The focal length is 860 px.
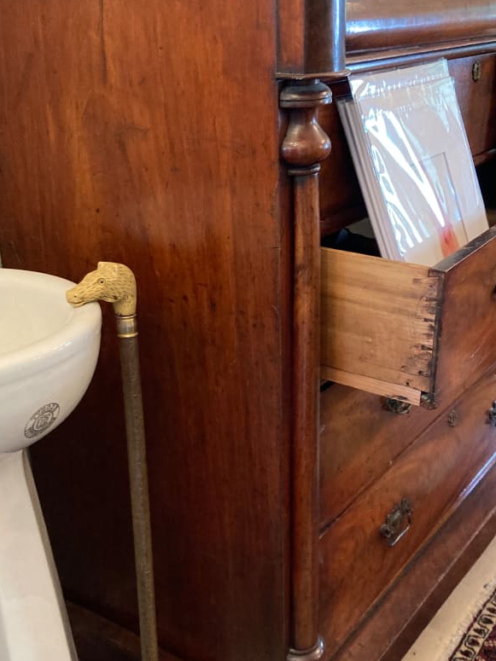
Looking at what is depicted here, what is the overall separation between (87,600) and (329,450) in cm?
49

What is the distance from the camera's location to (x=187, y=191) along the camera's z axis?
3.17ft

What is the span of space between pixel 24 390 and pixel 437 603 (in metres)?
0.89

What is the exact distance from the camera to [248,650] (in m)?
1.14

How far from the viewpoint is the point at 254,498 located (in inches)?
41.5

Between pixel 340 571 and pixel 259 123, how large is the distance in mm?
636

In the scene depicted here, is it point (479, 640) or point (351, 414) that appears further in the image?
point (479, 640)

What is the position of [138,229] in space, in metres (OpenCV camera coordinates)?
(-0.13, -0.12, 1.03)

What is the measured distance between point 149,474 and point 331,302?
37cm

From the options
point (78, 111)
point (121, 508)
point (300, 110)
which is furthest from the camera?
point (121, 508)

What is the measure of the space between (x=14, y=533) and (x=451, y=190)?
27.3 inches

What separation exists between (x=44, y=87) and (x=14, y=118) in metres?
0.08

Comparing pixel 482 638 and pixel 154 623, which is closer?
pixel 154 623

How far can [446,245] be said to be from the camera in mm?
1121

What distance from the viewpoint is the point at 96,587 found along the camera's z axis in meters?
1.31

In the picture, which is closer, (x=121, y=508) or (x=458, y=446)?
(x=121, y=508)

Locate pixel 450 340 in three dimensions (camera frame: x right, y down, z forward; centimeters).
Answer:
(21, 1, 90)

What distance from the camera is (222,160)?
0.92 m

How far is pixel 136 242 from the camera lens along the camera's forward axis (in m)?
1.04

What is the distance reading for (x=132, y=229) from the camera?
1.04 m

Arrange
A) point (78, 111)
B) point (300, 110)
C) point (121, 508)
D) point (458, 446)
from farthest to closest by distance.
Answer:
point (458, 446), point (121, 508), point (78, 111), point (300, 110)

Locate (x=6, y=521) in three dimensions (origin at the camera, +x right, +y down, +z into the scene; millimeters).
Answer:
(-250, 199, 912)

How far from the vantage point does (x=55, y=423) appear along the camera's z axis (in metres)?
0.86
